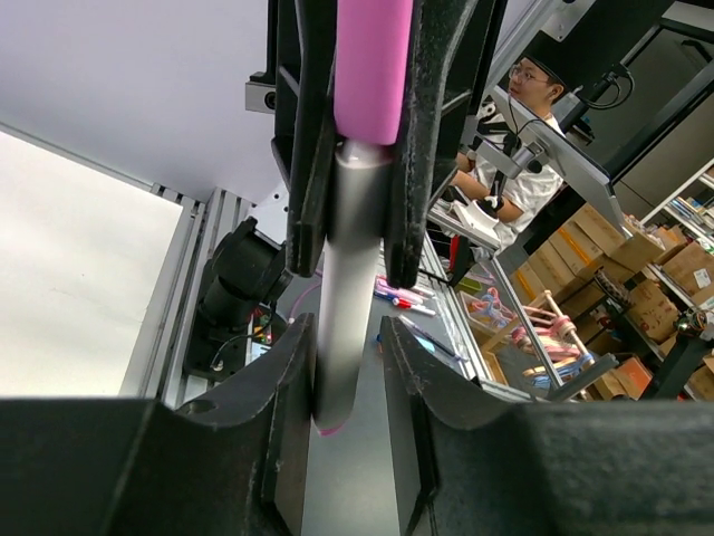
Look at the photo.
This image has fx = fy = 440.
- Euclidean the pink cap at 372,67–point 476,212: 1.44 m
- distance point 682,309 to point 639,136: 2.14 m
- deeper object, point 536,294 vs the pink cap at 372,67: Point 536,294
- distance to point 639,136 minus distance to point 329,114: 4.49 m
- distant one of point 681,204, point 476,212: Point 681,204
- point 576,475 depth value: 0.03 m
